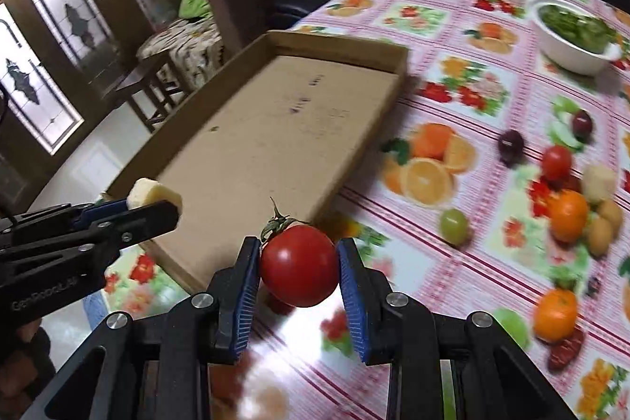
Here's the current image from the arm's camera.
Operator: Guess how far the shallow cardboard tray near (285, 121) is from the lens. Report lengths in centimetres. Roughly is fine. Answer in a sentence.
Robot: Relative to the camera, the shallow cardboard tray near (285, 121) sits at a depth of 29 cm.
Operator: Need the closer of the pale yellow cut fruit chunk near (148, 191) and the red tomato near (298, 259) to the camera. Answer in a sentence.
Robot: Weighing the pale yellow cut fruit chunk near (148, 191) against the red tomato near (298, 259) for camera distance, the nearer is the red tomato.
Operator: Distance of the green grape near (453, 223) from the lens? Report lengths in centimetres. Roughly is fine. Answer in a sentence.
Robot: The green grape near (453, 223) lies at roughly 17 cm from the camera.
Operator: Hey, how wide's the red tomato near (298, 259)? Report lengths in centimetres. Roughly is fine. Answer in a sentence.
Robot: To fit around the red tomato near (298, 259), the fingers should spread 3 cm.
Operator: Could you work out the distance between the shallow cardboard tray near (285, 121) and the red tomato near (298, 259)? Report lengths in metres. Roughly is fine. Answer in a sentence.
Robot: The direct distance between the shallow cardboard tray near (285, 121) and the red tomato near (298, 259) works out to 0.21 m.
